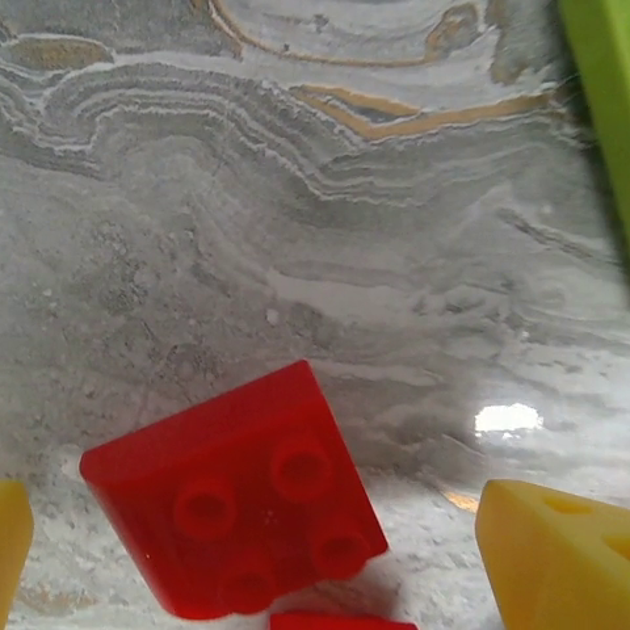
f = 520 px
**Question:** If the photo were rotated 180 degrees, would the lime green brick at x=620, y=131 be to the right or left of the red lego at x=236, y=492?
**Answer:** left

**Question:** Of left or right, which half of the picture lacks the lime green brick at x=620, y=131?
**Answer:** left

